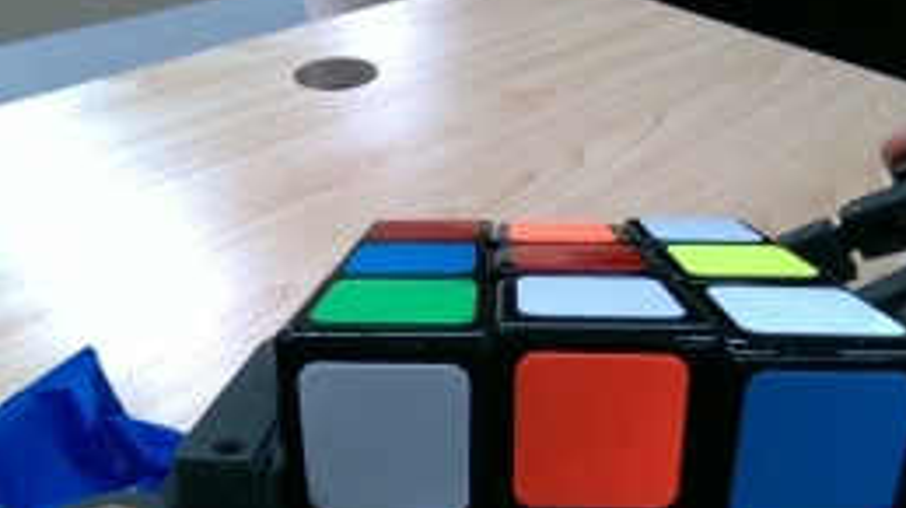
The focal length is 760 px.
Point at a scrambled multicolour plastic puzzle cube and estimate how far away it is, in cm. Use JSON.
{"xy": [603, 408], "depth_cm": 6.7}
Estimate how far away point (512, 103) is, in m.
0.422
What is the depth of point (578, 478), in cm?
6.8
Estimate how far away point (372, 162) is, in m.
0.369
